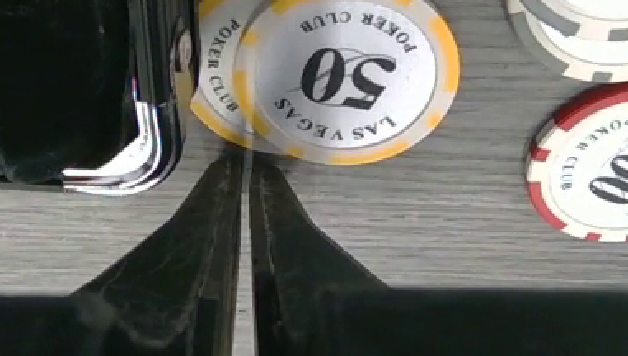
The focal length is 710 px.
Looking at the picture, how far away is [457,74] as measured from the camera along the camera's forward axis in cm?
12.9

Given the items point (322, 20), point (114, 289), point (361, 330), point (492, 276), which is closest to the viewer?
point (361, 330)

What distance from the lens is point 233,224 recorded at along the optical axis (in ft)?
0.357

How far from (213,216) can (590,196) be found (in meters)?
0.081

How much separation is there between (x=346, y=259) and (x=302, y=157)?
49 mm

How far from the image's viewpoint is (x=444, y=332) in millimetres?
35

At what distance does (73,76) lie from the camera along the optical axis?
10.4cm

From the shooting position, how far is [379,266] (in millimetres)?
169

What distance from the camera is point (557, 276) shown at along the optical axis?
17.0cm

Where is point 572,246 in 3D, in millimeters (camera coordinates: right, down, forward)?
(56, 14, 163)

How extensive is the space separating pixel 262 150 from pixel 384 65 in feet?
0.104

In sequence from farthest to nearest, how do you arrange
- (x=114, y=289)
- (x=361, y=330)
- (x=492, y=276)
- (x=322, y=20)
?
(x=492, y=276), (x=322, y=20), (x=114, y=289), (x=361, y=330)

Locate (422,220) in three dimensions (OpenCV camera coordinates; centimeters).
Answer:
(2.3, 0.9, 15.9)

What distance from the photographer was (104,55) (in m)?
0.100

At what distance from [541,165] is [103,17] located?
0.294ft

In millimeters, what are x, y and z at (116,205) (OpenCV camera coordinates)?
(-44, 6, 158)

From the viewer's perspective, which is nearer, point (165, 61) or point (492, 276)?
point (165, 61)

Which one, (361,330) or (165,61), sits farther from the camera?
(165,61)

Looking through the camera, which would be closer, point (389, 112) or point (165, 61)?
point (165, 61)

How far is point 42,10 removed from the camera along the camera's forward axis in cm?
11.3

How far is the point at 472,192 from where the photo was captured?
153 millimetres

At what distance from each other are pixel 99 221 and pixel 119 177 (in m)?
0.064

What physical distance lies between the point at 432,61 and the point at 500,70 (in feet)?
0.045
